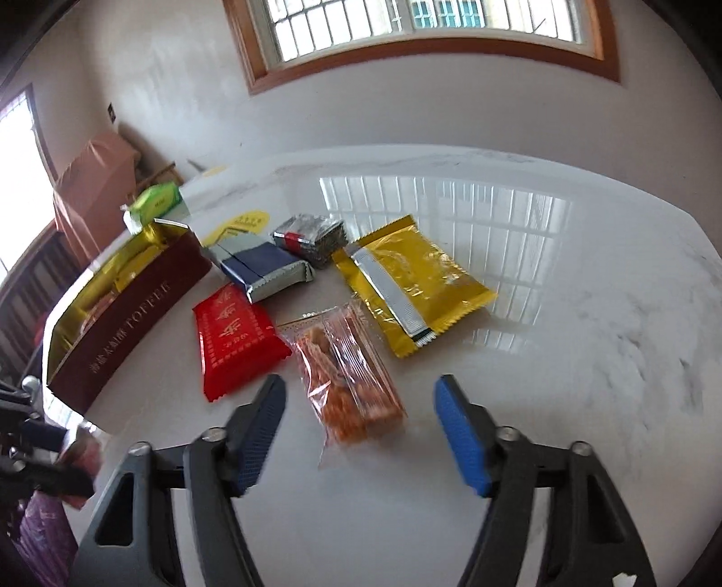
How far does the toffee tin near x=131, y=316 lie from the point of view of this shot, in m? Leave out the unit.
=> 0.196
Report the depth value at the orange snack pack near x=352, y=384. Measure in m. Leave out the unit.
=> 0.124
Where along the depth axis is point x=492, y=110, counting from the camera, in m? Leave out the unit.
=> 0.700
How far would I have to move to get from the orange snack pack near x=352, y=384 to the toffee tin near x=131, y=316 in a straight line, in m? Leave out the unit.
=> 0.224
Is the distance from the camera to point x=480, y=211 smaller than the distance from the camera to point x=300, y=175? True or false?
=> True
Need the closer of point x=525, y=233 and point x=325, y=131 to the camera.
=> point x=525, y=233
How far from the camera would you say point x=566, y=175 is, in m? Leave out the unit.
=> 0.282
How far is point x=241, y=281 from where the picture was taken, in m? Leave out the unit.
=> 0.188
